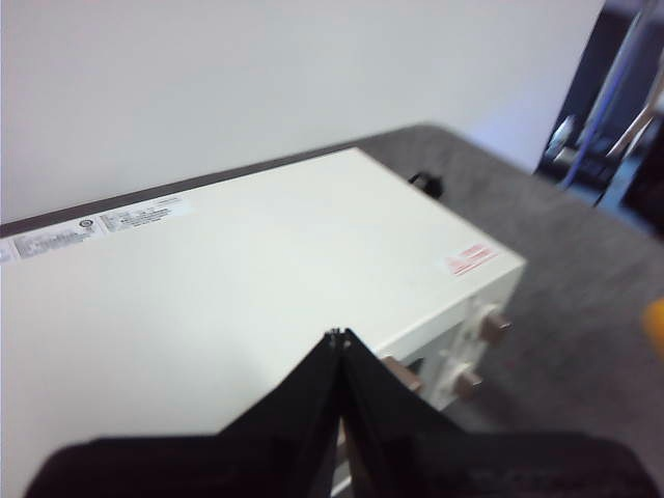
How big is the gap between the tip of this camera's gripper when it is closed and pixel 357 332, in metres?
0.152

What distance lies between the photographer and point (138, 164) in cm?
69.0

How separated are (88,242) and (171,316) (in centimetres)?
9.0

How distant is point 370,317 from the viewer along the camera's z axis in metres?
0.284

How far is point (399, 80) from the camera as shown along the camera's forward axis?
93.7 cm

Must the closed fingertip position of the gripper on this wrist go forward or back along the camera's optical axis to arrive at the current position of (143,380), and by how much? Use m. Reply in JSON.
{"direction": "forward", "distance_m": 0.112}

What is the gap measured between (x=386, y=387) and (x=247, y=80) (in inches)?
27.83

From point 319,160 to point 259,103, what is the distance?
376 millimetres

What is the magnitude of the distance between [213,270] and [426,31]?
2.575 feet

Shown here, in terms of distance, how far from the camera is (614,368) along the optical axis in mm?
561

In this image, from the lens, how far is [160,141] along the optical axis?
691 millimetres

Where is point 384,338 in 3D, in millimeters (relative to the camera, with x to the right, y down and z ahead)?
(26, 52, 272)

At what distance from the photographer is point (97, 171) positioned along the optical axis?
25.93 inches

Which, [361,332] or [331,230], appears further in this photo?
[331,230]

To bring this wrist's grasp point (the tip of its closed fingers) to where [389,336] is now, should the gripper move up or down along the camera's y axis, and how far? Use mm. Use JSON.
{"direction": "down", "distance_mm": 21}

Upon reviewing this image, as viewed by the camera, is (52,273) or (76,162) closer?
(52,273)

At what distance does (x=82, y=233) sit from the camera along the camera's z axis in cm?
31.3

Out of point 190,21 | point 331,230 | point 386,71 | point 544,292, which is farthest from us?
point 386,71

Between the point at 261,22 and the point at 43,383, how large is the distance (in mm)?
602

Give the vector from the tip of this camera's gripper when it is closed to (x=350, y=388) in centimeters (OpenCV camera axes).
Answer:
(0.1, 0.0, -2.3)

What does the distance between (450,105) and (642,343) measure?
0.683 m

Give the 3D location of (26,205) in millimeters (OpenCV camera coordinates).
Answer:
(-415, -58, 626)

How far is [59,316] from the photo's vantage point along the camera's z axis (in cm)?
26.0

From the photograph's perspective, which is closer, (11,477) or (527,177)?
(11,477)

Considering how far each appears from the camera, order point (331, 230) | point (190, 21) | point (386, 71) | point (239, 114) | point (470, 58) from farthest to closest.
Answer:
point (470, 58)
point (386, 71)
point (239, 114)
point (190, 21)
point (331, 230)

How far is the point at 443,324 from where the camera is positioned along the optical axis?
0.312 meters

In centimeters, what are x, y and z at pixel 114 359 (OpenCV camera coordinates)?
(-11.5, 5.6, 24.3)
